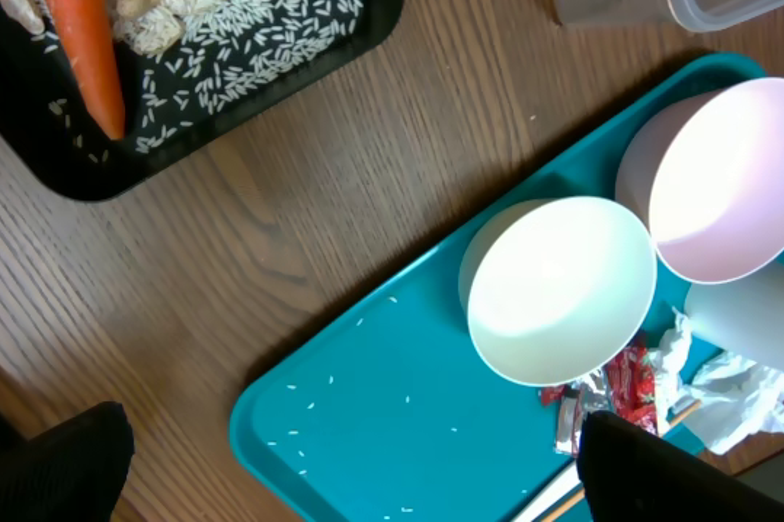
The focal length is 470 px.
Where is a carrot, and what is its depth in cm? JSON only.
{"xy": [98, 54], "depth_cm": 21.1}
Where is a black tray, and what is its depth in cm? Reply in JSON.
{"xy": [10, 79], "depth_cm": 22.1}
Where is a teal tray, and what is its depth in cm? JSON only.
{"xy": [381, 412], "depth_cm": 33.1}
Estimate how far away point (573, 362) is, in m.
0.298
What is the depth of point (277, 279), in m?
0.288
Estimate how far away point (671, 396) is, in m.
0.353
